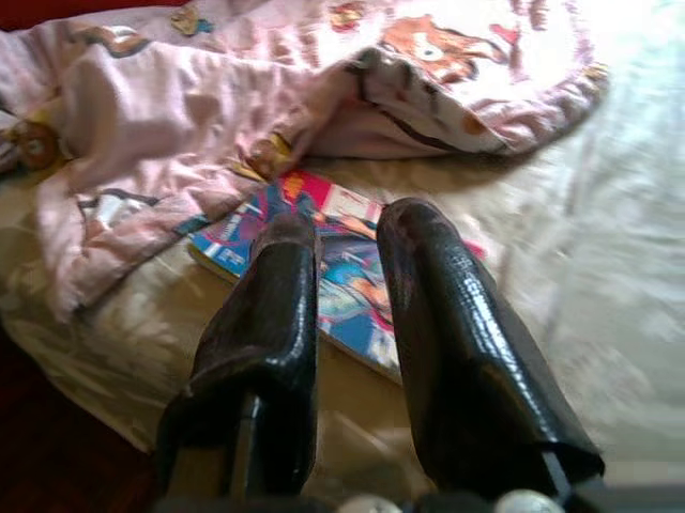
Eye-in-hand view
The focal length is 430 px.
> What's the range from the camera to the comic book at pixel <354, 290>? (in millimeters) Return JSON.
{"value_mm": 336}
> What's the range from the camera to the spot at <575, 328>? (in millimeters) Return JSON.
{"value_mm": 327}
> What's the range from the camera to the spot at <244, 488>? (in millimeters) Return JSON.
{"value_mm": 60}
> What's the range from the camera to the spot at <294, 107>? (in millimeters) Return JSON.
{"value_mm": 455}
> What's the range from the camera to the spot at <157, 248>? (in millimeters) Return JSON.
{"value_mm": 378}
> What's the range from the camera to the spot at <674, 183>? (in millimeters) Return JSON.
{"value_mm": 447}
